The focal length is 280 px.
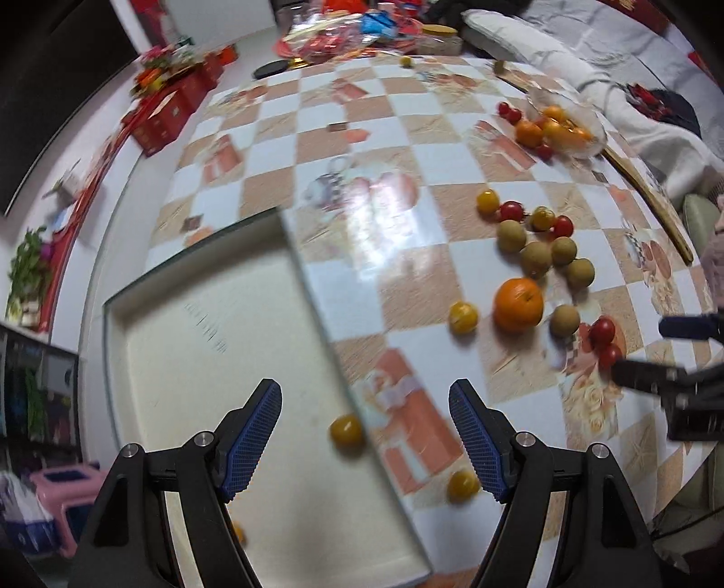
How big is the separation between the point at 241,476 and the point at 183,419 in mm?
163

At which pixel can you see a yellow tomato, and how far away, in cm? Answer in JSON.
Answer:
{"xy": [347, 431], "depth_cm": 16.2}

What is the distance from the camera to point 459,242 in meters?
0.222

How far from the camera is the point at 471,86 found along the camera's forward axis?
31.5 cm

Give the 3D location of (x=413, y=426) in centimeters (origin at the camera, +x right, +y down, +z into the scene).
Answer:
(3.3, 8.1, 17.9)

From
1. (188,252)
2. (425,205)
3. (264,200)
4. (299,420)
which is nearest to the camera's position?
(299,420)

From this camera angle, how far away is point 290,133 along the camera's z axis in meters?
0.297

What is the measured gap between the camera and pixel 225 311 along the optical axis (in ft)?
0.696

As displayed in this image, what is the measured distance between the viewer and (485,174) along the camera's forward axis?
24.6 cm

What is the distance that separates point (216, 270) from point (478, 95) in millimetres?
428

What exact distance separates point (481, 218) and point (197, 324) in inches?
10.53

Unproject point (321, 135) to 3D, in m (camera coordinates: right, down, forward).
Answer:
(-0.053, -0.210, 0.288)

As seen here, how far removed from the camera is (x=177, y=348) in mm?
203

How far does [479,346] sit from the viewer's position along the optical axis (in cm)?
19.2

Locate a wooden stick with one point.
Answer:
(652,199)

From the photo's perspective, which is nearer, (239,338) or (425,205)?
(239,338)

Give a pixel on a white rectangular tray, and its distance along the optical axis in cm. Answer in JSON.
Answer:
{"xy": [217, 362], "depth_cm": 19.8}

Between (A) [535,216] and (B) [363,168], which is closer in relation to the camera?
(A) [535,216]

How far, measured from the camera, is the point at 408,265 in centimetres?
21.9

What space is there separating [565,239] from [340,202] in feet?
0.684

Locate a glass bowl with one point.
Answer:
(592, 127)
